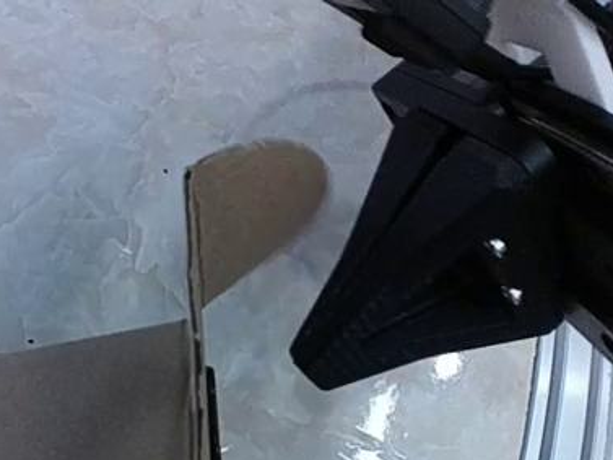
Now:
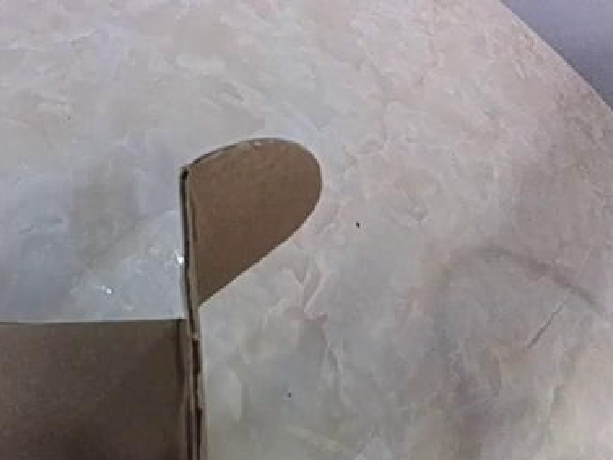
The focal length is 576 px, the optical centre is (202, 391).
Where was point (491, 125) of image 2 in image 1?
[283, 22]
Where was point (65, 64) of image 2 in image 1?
out of view
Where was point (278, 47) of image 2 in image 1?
[53, 43]
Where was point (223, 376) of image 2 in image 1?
hidden
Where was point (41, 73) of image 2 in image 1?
out of view
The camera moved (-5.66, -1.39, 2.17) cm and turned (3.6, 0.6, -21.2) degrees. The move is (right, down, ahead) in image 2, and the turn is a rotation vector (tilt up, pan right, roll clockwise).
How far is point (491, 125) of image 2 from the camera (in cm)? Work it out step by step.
Match in image 1: (283, 22)
Lens distortion: too large to triangulate
Depth: about 30.7 cm
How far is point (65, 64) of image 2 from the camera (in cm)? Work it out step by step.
Match in image 1: out of view, so can't triangulate
Depth: about 24.5 cm
